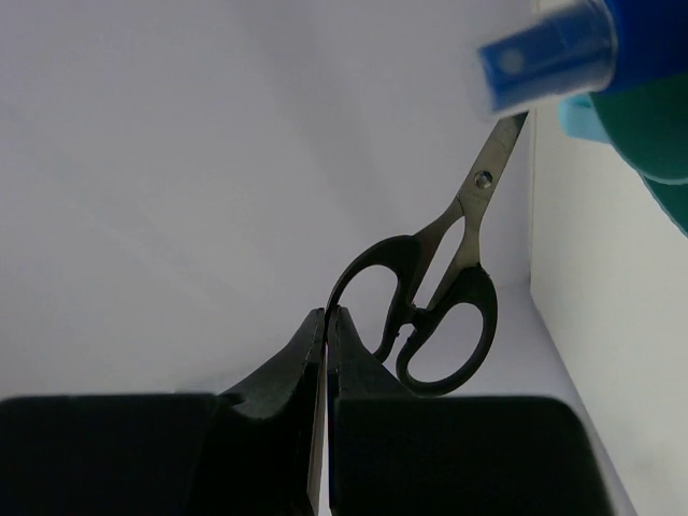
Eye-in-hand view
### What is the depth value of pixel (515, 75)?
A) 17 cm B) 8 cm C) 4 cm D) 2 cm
B) 8 cm

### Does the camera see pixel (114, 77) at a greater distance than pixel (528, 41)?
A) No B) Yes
B) Yes

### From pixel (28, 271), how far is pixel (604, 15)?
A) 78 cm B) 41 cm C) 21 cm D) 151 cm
A) 78 cm

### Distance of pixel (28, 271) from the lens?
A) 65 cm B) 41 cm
A) 65 cm

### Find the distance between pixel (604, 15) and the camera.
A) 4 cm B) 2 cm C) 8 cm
C) 8 cm

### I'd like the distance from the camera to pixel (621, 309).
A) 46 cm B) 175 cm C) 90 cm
A) 46 cm

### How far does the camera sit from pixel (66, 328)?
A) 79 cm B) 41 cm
A) 79 cm

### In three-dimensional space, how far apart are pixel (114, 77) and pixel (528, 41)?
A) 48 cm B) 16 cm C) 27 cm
A) 48 cm

